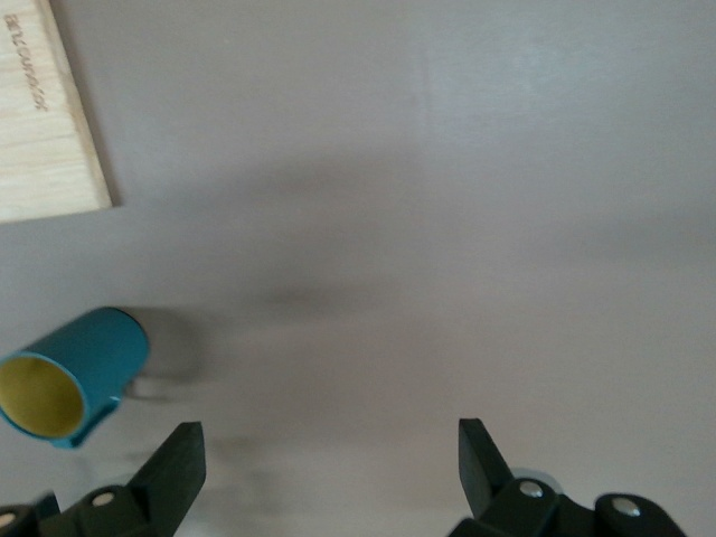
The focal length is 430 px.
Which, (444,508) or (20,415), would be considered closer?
(20,415)

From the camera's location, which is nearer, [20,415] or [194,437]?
[194,437]

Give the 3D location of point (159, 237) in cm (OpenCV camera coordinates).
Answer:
(-18.2, -2.9, 39.0)

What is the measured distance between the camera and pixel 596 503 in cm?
9.9

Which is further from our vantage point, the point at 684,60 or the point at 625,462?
the point at 625,462

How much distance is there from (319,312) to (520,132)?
0.746 ft

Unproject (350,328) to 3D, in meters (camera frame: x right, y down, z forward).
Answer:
(-0.009, 0.054, 0.400)

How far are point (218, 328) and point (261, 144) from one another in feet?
0.580

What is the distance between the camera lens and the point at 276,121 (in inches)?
13.79

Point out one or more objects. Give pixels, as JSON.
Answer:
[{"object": "cup", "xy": [68, 376]}]

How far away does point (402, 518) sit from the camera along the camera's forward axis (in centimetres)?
46.3

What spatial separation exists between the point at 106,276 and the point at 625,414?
0.506m

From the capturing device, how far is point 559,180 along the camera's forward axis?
13.55 inches

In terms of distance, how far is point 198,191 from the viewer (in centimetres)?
37.4

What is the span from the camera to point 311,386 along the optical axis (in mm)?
423

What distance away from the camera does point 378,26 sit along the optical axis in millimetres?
323

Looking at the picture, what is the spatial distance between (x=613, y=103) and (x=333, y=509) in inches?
18.40

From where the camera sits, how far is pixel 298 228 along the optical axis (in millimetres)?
376
